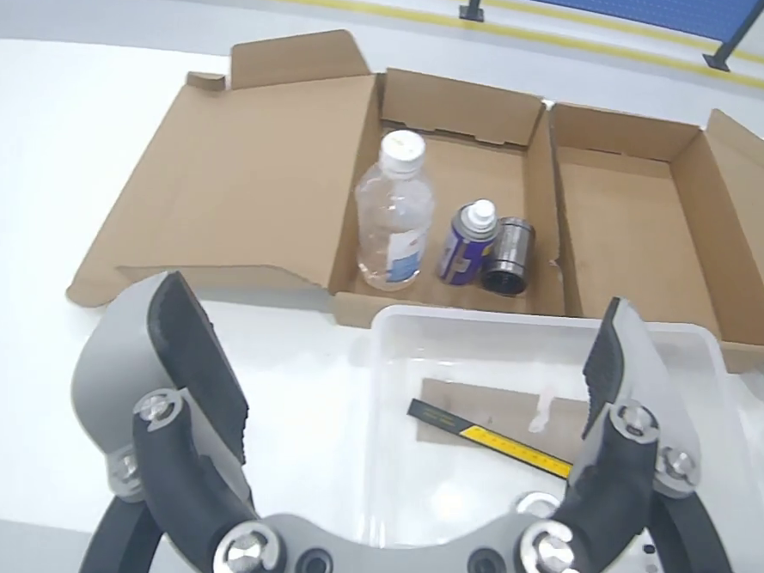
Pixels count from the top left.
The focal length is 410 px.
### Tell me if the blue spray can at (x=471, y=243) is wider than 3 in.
No.

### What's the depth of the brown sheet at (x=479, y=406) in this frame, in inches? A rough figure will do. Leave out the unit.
15

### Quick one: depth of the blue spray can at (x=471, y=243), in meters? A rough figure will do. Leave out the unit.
0.38

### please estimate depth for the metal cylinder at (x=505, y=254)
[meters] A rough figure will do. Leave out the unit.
0.42

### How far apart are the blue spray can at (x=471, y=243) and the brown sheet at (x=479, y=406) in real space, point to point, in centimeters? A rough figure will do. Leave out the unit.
16

